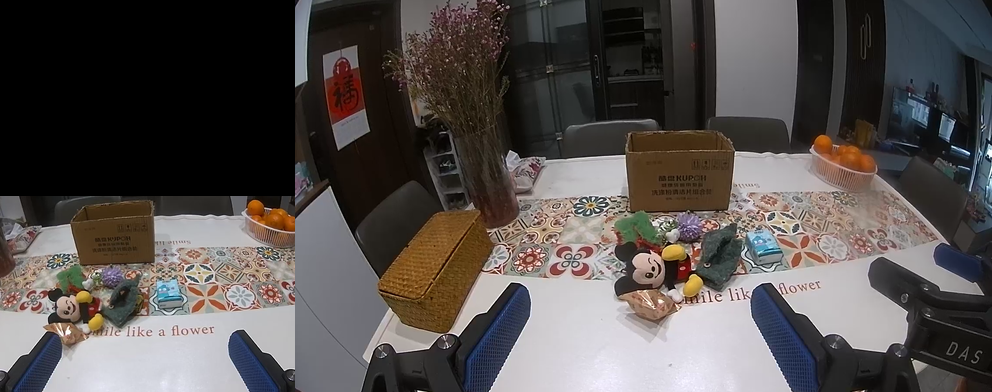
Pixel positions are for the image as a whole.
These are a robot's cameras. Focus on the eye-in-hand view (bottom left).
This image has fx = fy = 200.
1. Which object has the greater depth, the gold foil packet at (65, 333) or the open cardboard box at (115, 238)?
The open cardboard box is more distant.
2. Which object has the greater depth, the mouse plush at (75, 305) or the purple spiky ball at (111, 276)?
The purple spiky ball is more distant.
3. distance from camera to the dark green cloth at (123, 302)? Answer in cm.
Close to 43.9 centimeters.
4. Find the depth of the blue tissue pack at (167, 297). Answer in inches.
I'd estimate 17.6 inches.
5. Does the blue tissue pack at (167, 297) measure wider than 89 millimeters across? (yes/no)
No.
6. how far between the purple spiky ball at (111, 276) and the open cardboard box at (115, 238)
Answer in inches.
Roughly 4.8 inches.
